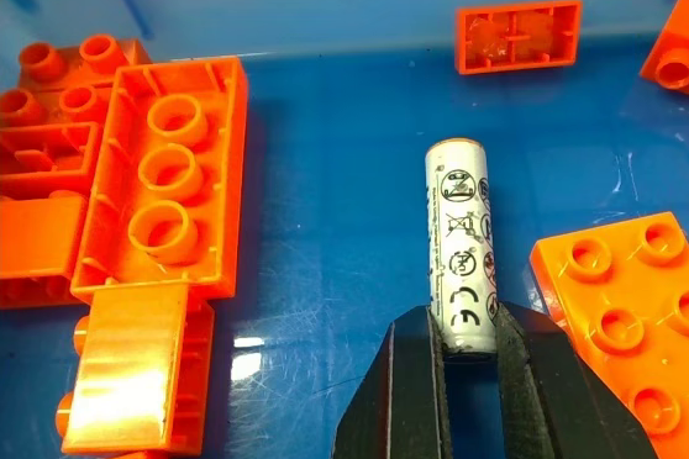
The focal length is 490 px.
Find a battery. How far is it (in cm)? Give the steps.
Pixel: (462, 272)
Edge pixels: (429, 249), (491, 245)
Apparent size = √((491 − 429)² + (249 − 245)²) = 62 px
Actual size ≈ 1.3 cm
Depth = focal length × actual size ÷ apparent size = 490 × 1.3 ÷ 62 = 10.3 cm
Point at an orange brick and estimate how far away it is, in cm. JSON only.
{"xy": [626, 289], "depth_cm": 10.2}
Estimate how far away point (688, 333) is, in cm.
9.6
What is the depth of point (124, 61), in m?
0.124
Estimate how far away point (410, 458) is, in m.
0.061
